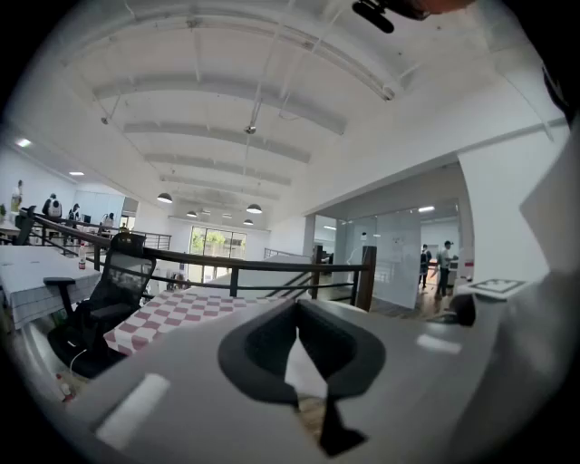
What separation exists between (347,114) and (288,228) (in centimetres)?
379.1

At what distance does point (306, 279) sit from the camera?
117.02 inches

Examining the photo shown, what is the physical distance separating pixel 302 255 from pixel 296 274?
1.128 metres

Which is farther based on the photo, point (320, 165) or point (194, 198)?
point (194, 198)

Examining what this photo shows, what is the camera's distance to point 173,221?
454.0cm

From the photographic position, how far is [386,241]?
3.431 m

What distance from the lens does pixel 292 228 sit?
4731 millimetres

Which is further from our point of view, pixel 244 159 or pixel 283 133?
pixel 244 159

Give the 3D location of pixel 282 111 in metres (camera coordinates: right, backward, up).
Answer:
(-0.196, -1.992, 2.166)

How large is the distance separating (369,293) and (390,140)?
210.1cm

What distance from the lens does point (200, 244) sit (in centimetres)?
478.9

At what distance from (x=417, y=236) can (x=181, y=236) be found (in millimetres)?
7711

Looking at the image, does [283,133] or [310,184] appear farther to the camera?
[310,184]

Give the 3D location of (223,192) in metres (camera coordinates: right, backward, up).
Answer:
(-2.822, -5.083, 1.607)

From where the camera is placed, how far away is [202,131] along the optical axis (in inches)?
97.52

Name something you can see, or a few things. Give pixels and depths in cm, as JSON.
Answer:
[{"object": "table", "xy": [178, 313], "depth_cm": 55.2}]

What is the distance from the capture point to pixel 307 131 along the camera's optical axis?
2.630 metres

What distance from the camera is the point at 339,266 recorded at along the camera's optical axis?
1.513 meters
